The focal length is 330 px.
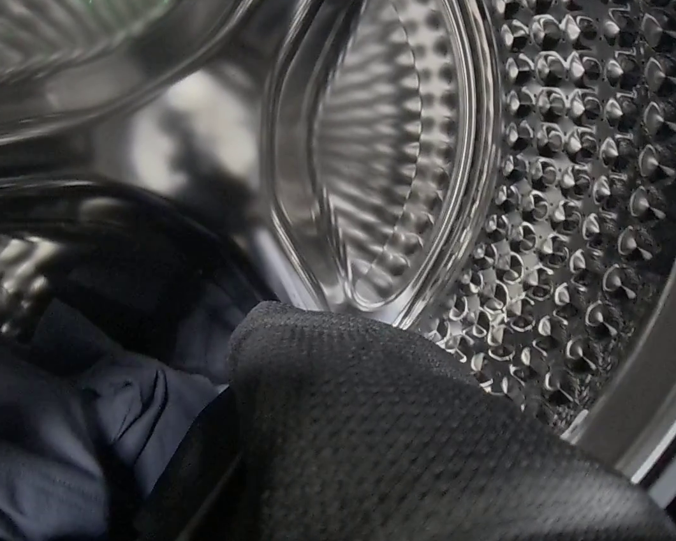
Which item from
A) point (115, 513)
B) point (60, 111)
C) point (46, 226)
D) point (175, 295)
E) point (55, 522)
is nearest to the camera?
point (55, 522)

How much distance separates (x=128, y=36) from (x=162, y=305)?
0.676 ft

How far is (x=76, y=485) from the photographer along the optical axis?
0.322 feet

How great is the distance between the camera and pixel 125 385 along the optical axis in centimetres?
15.9

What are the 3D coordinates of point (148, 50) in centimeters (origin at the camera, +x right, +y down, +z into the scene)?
(-9.6, -11.6, 13.4)

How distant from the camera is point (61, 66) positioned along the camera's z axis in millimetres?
117

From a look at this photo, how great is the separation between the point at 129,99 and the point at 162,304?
172mm

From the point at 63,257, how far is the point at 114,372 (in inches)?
4.33

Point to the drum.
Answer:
(569, 92)

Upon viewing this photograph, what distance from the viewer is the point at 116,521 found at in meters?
0.107

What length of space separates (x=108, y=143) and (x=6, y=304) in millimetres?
151

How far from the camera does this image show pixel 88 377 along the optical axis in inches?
5.89

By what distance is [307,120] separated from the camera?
193 mm

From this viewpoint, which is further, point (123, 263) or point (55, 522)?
point (123, 263)

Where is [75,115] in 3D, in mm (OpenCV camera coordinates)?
(-142, -86, 136)

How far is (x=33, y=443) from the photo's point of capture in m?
0.098

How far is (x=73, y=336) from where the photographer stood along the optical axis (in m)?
0.170

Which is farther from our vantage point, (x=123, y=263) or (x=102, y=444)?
(x=123, y=263)
